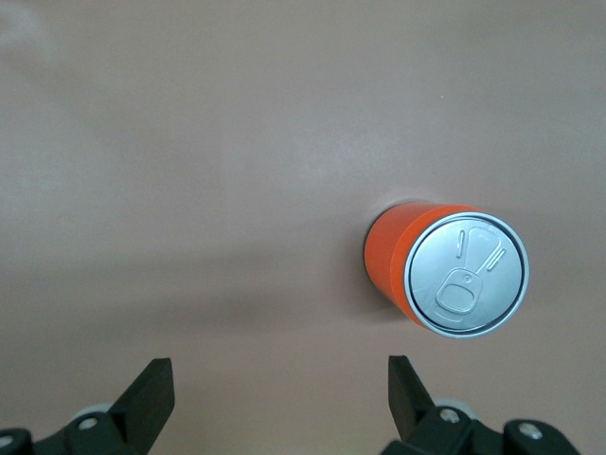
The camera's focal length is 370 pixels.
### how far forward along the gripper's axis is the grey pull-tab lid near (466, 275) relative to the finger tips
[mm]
~295 millimetres

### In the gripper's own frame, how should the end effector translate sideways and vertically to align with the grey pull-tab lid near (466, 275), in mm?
218 millimetres right; 33 millimetres down

